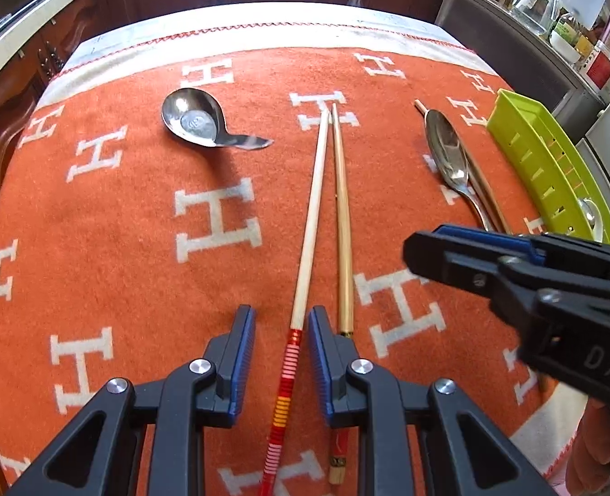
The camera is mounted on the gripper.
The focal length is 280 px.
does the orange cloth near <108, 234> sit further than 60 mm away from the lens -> yes
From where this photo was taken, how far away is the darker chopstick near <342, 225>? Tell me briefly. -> I'd say 151 mm.
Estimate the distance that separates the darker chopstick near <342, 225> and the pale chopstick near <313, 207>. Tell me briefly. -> Looks like 19 mm.
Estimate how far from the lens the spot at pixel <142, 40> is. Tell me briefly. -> The camera is 229 mm from the spot at pixel <142, 40>.
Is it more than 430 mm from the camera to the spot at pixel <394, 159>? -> no
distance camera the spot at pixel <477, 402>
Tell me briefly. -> That's 123 mm.
